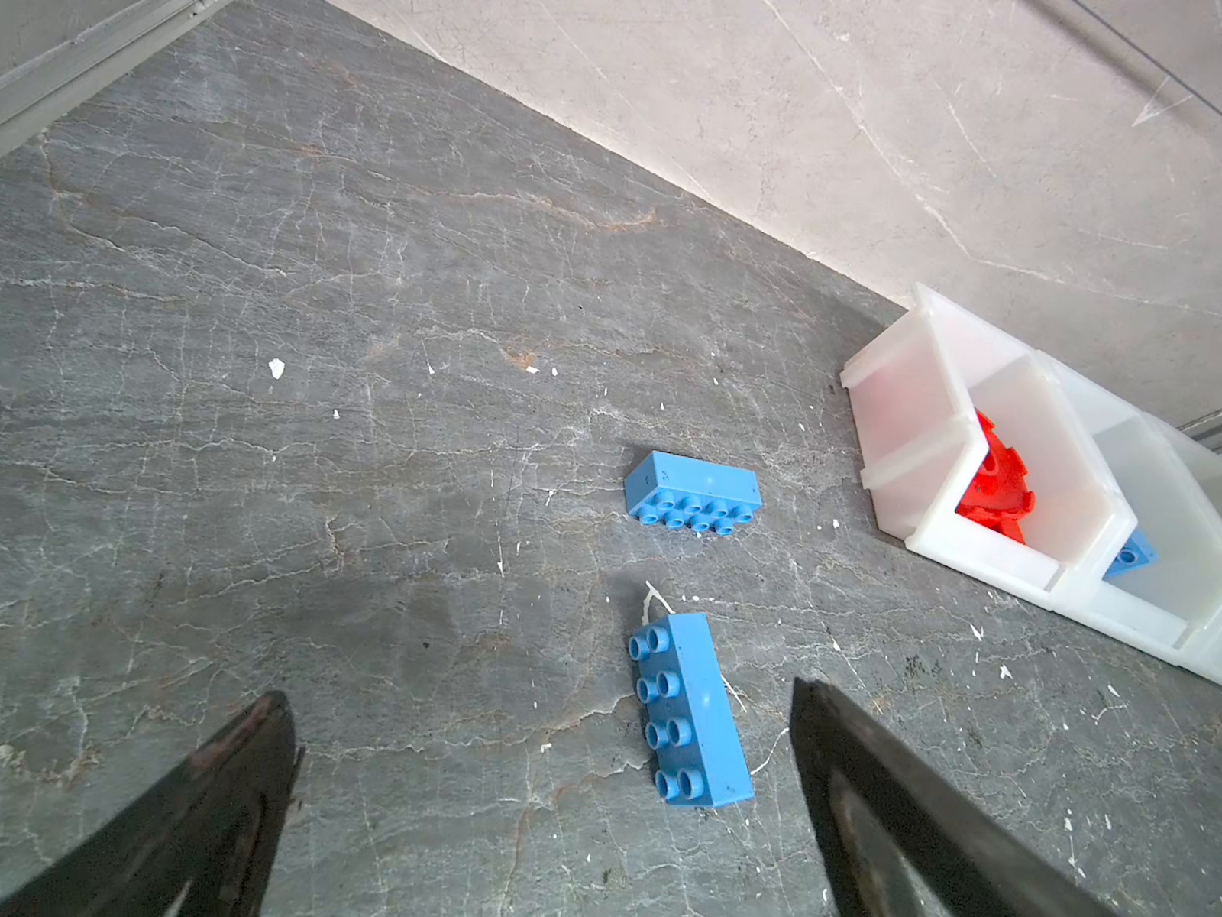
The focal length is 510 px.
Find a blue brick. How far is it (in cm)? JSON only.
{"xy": [1135, 555], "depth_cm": 34.4}
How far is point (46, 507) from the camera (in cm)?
17.9
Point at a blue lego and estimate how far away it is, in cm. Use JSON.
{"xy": [692, 737], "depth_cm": 19.6}
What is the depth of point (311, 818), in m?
0.165
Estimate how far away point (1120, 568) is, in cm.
34.8
